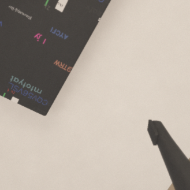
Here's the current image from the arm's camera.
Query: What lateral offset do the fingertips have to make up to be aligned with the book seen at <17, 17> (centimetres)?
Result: left 4.1 centimeters
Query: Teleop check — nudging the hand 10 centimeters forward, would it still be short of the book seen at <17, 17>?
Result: nope
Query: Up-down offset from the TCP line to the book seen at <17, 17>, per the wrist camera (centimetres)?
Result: up 5.4 centimeters
